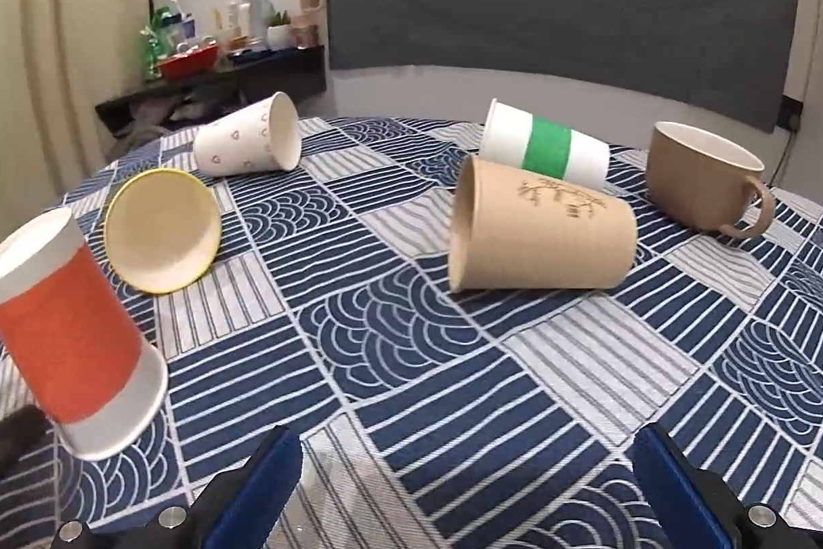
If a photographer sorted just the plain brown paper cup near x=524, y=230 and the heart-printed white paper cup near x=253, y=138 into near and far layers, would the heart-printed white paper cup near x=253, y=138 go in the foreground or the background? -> the background
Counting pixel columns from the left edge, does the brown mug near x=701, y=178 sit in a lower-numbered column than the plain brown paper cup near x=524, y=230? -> no
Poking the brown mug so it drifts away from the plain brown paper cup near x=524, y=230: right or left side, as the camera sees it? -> left
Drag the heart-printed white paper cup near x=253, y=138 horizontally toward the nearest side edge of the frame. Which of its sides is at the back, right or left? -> right
